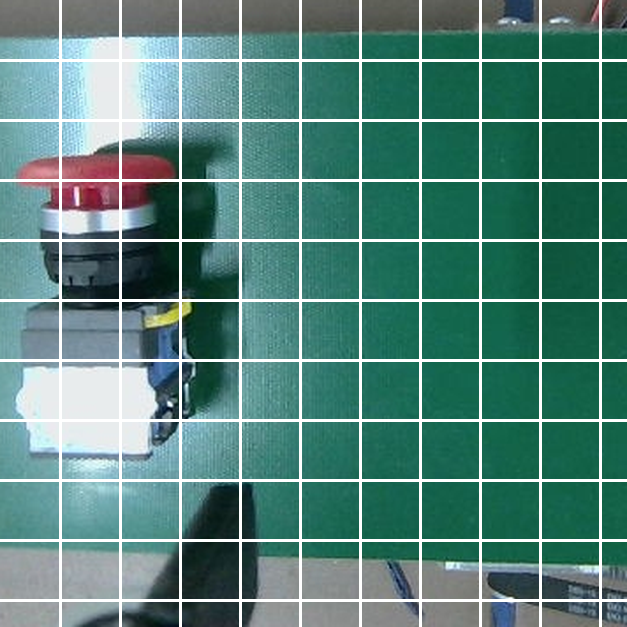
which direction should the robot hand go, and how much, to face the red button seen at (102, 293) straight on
left: 102 millimetres and up: 28 millimetres
